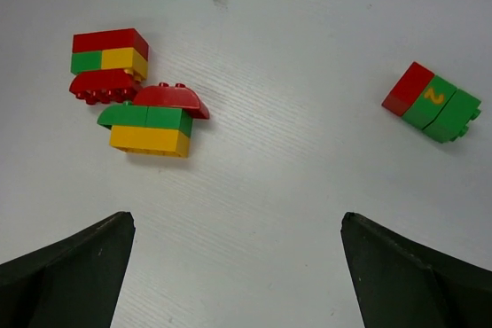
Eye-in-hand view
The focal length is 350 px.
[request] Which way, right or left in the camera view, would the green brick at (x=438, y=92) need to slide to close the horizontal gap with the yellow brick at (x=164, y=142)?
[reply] left
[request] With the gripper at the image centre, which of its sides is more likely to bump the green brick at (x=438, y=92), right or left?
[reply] right
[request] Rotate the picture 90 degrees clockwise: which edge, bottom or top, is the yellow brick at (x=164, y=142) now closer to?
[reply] top
